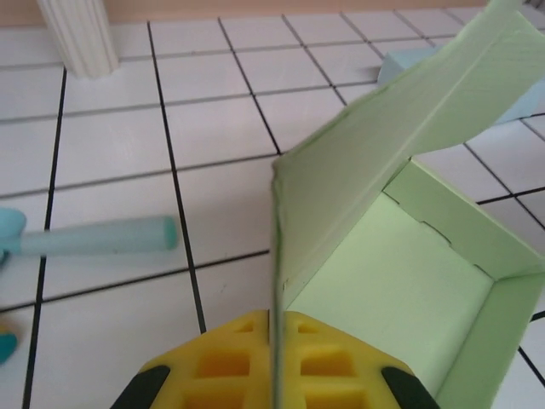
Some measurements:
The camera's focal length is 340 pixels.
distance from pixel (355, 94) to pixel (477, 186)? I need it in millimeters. 169
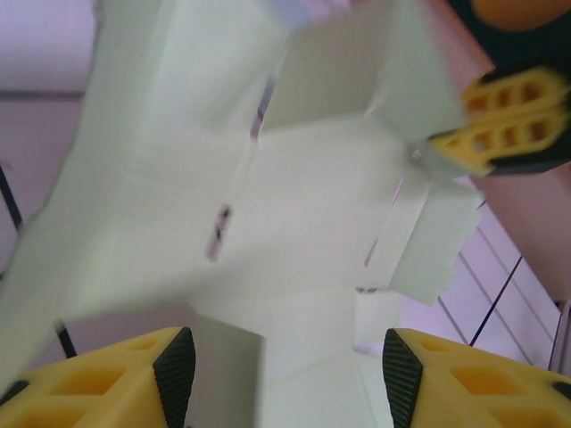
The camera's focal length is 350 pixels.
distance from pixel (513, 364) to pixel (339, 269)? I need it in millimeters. 150
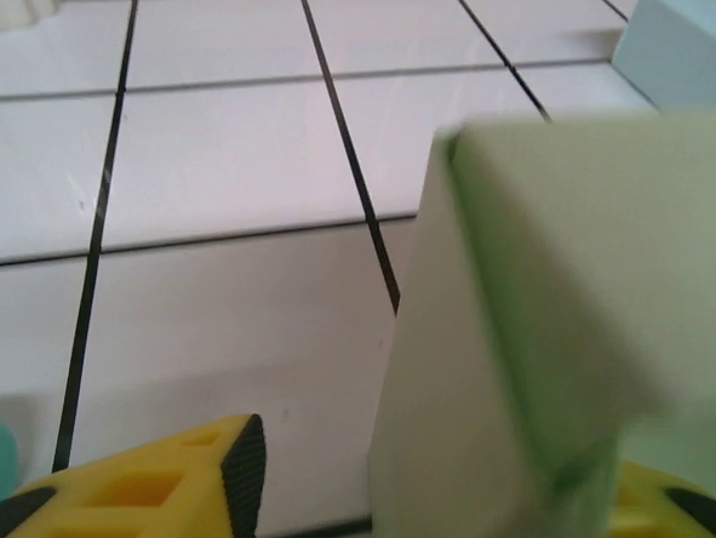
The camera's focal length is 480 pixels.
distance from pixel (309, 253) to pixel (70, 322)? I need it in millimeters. 79
